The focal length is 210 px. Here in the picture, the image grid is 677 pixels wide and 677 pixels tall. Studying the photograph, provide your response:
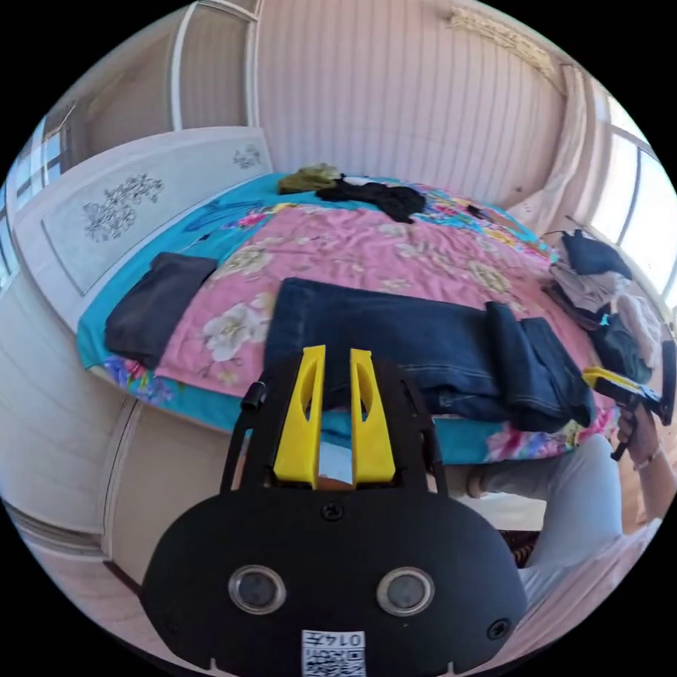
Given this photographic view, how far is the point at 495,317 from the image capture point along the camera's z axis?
38.4cm

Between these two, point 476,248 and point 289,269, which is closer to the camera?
point 289,269

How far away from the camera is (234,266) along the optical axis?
1.908 feet

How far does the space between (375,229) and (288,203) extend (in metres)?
0.607

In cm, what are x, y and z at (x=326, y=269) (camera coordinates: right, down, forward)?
(-3.4, -19.3, 56.6)

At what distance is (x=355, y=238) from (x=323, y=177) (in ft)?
3.348

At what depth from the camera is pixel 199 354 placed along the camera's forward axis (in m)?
0.381

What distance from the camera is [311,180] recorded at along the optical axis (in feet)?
4.179

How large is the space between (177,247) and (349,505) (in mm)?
1113

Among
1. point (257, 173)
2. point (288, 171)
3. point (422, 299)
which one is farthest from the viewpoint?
point (288, 171)

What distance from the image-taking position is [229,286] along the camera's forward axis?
507 mm

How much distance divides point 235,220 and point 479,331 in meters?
1.143

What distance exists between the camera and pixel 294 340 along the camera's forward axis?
1.254 ft

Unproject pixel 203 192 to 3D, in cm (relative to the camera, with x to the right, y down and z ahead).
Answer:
(-87.7, -95.4, 99.4)

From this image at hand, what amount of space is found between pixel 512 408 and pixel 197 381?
2.084 ft

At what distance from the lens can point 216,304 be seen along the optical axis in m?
0.460

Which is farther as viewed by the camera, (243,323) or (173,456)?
(173,456)

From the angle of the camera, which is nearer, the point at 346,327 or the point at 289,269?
the point at 346,327

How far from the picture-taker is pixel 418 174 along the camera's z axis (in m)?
1.731

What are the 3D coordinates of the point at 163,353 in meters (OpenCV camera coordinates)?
(-0.393, 0.030, 0.372)

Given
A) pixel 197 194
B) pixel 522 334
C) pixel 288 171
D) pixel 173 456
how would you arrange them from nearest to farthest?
1. pixel 522 334
2. pixel 173 456
3. pixel 197 194
4. pixel 288 171

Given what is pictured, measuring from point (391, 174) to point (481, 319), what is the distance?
7.159ft

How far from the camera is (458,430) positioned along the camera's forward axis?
34.6 centimetres
